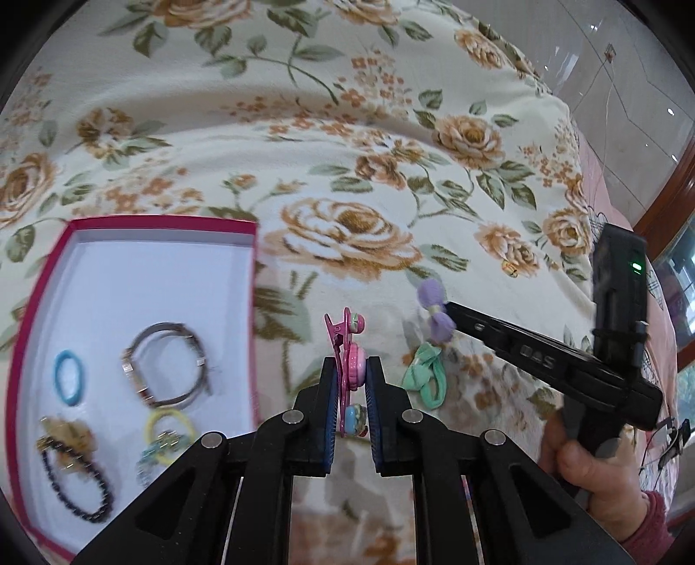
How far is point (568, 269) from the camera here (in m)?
0.452

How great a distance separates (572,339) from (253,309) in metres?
0.431

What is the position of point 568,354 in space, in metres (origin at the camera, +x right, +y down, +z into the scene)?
(0.106, 0.028, 0.097)

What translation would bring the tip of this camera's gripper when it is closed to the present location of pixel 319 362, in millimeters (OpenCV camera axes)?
(-24, 12, 61)

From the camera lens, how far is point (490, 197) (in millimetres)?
467

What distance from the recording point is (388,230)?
294 mm

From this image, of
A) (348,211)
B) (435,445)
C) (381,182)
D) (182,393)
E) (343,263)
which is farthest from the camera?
(381,182)

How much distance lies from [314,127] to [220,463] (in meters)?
0.435

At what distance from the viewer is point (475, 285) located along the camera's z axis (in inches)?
11.46

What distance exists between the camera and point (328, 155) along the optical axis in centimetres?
33.9

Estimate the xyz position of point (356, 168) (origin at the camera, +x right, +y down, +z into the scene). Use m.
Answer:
(0.006, -0.182, 0.348)

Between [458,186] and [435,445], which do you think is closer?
[435,445]

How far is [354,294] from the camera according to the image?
0.764ft

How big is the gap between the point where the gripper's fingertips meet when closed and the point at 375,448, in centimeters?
6.3

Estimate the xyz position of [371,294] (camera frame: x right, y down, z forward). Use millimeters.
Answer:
(17, -3, 238)

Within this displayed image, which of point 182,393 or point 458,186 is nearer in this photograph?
point 182,393

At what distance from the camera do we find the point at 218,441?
0.211ft

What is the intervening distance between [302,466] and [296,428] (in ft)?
0.041

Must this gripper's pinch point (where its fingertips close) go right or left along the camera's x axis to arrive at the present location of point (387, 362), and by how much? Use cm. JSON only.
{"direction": "right", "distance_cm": 2.8}

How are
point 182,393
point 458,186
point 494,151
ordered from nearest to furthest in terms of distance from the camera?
point 182,393
point 458,186
point 494,151

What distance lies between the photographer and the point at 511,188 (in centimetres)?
48.7

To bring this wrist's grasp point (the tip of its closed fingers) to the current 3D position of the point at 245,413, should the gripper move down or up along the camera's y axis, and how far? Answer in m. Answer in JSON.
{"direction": "down", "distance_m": 0.041}

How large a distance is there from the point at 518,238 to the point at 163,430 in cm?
55.4

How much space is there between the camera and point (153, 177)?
23.1 centimetres

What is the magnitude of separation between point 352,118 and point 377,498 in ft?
1.642

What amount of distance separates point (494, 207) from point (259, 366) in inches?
19.36

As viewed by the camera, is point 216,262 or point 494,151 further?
point 494,151
